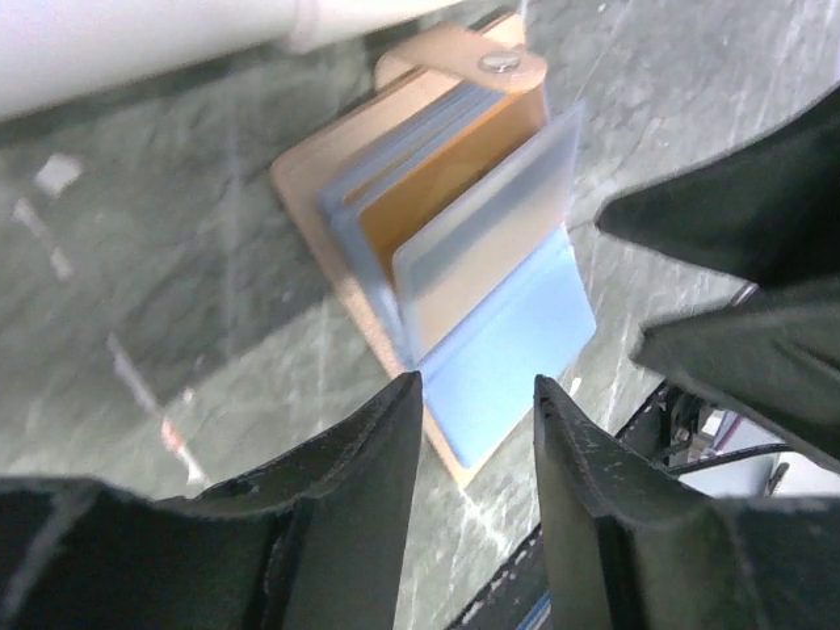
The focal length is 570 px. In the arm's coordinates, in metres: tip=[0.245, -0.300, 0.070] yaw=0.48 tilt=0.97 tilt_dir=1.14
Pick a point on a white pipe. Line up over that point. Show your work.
White pipe: at (36, 51)
Going straight down, the gripper lands at: (351, 331)
Offset right in the image ≈ -0.072 m
Offset up in the image ≈ 0.076 m
Image right, in the arm's axes = (cos(yaw), sin(yaw)) = (cos(0.48), sin(0.48)) = (0.887, 0.462)
Image up, in the arm's axes = (-sin(yaw), cos(yaw)) = (-0.462, 0.887)
Move = offset right × image right + offset up × image up = -0.072 × (0.887, 0.462) + 0.076 × (-0.462, 0.887) = (-0.099, 0.034) m
Target = tip + move = (0.245, -0.300) + (-0.099, 0.034) = (0.146, -0.266) m
Distance to move = √((-0.099)² + 0.034²) = 0.105 m
Lined up before moving (within 0.02 m)? 0.105 ≥ 0.02, so no
